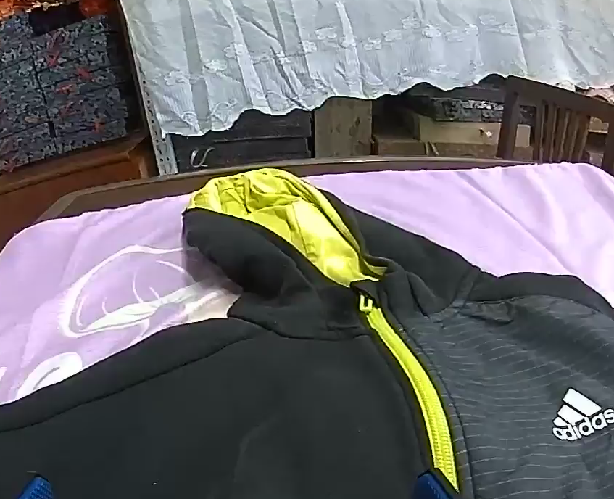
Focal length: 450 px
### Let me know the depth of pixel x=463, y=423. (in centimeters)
17.9 cm.

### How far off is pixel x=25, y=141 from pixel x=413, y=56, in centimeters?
116.4 cm.

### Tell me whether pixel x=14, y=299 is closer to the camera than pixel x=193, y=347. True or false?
False.

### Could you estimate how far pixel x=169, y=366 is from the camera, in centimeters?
24.6 cm.

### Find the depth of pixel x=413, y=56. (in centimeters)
105.2 cm.

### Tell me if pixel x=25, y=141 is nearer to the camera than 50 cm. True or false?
False.

